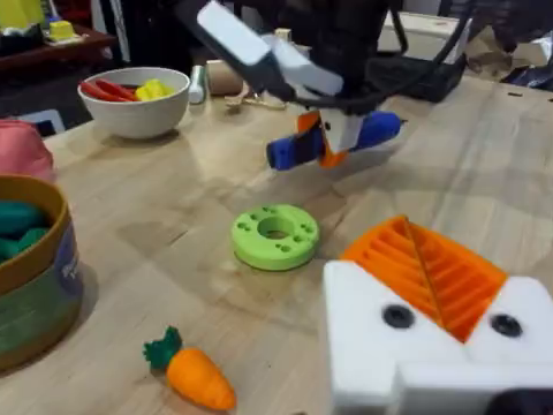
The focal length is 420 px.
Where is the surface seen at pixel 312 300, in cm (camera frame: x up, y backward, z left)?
(-8.3, -37.3, -3.3)

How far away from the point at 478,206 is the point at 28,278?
0.456 meters

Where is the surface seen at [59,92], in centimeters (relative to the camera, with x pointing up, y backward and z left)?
(80.4, -306.2, 151.8)

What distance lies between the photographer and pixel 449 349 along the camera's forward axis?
104mm

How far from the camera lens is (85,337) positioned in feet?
1.133

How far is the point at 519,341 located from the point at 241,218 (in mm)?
347

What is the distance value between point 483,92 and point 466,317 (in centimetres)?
80.6

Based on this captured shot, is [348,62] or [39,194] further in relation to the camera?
[348,62]

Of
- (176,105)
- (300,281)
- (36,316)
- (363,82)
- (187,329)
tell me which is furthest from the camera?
(176,105)

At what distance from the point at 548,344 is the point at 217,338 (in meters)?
0.275

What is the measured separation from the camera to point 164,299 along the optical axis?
377mm

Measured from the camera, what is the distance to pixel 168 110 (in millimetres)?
586

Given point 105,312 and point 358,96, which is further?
point 358,96

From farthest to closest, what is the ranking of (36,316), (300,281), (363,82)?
(363,82) > (300,281) > (36,316)

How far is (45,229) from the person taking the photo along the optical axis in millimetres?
359

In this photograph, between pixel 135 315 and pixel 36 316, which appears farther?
pixel 135 315

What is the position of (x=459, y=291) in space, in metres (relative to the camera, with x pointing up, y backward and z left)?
(-0.027, -0.133, -0.059)

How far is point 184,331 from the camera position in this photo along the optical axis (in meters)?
0.348

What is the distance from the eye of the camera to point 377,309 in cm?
11.8

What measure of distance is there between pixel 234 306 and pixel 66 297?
0.130 metres

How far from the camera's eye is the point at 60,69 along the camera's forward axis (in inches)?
136.32

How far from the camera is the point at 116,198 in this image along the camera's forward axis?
50.5cm

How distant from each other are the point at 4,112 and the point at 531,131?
119.17 inches
